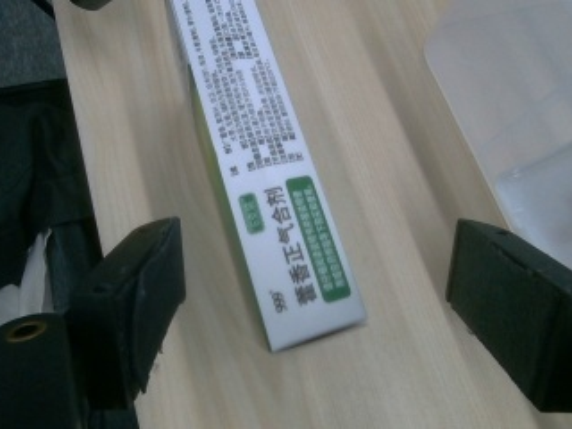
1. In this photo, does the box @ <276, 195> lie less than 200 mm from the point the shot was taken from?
yep
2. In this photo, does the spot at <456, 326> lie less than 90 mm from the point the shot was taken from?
nope
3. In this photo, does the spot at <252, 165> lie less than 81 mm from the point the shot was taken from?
nope
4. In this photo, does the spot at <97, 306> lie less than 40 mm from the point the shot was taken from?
nope
